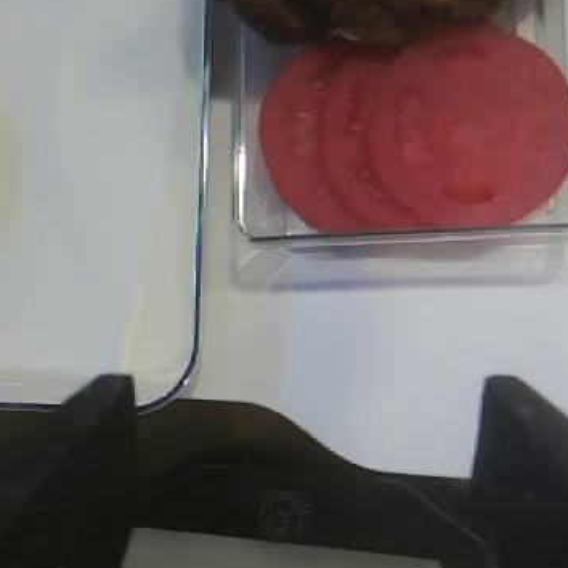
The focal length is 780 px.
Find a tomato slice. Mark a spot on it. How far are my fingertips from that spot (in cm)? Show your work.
Where the fingertips would meet: at (306, 432), depth ≈ 12.2 cm
Tomato slice: at (470, 124), depth ≈ 30.0 cm
Ahead = object depth - fingertip depth = 30.0 - 12.2 = 17.8 cm
Right of the fingertips ≈ 6.2 cm
Down from the fingertips ≈ -8.2 cm
Straight-line distance = √(ahead² + right² + down²) = √(17.8² + 6.2² + (-8.2)²) = 20.6 cm
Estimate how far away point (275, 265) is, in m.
0.337
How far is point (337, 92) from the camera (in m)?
0.308
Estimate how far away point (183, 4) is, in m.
0.358
